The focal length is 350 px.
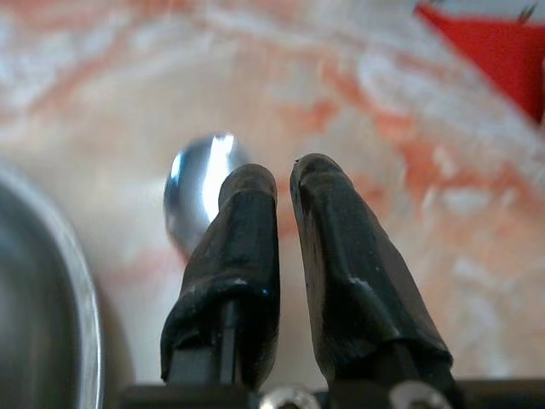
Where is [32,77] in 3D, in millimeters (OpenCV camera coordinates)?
(-148, -76, 209)

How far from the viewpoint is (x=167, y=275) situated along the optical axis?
0.143m

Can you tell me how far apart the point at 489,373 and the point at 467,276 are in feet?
0.157

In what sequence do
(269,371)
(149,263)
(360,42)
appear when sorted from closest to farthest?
(269,371) < (149,263) < (360,42)

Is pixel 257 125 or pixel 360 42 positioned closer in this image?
pixel 257 125

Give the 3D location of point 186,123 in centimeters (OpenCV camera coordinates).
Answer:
(-5.2, -4.8, 20.8)

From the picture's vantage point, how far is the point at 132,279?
0.139 meters

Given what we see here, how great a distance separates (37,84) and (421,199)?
245 millimetres

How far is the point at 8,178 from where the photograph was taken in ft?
0.414

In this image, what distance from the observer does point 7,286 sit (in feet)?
0.369

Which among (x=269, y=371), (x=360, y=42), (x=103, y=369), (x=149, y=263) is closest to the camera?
(x=269, y=371)

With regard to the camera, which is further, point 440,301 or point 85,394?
point 440,301

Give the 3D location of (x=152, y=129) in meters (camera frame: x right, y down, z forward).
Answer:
(-0.070, -0.042, 0.198)

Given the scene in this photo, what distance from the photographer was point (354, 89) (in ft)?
0.901

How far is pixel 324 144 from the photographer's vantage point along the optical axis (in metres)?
0.223

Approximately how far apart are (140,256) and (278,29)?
0.254 m

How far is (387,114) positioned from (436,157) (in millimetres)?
50

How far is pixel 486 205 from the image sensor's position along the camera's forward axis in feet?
0.717

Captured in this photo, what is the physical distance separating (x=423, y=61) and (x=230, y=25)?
7.58 inches

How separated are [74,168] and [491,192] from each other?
25.5cm

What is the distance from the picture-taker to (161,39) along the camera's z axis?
0.263 metres

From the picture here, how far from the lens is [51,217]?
0.121 metres

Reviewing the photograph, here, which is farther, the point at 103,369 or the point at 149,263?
the point at 149,263
